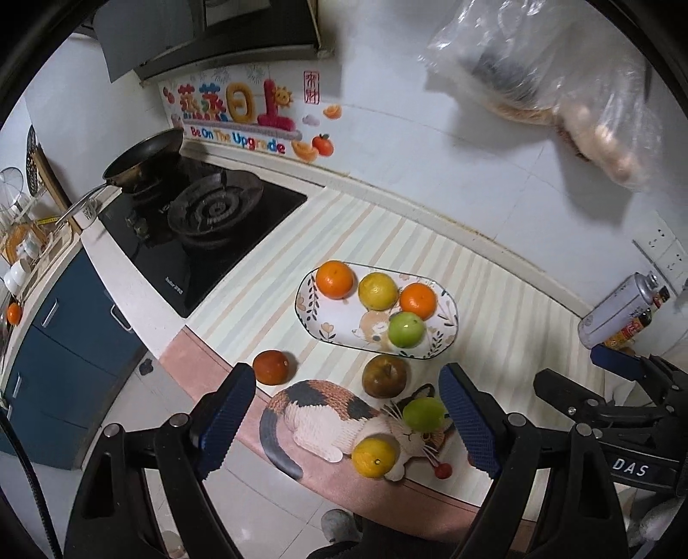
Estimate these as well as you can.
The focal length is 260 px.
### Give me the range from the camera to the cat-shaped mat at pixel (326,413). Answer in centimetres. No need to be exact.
37 cm

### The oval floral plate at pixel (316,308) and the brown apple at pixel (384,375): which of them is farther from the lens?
the oval floral plate

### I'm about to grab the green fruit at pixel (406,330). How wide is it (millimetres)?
57 mm

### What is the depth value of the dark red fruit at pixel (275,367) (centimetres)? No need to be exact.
35 cm

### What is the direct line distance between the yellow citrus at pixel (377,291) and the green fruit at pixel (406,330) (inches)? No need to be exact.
3 in

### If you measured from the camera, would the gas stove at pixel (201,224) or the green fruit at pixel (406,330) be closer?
the green fruit

